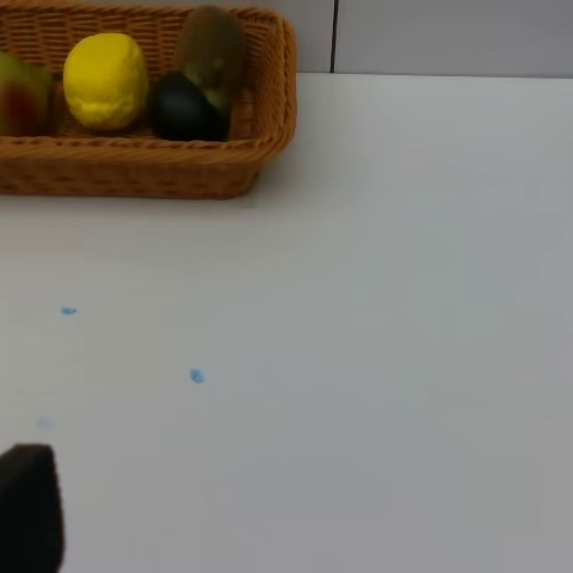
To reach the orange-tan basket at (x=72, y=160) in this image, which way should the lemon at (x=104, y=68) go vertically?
down
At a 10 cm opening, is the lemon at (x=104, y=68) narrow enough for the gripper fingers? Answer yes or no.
yes
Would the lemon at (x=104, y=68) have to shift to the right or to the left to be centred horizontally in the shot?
right
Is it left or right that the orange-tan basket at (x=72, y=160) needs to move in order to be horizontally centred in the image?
right
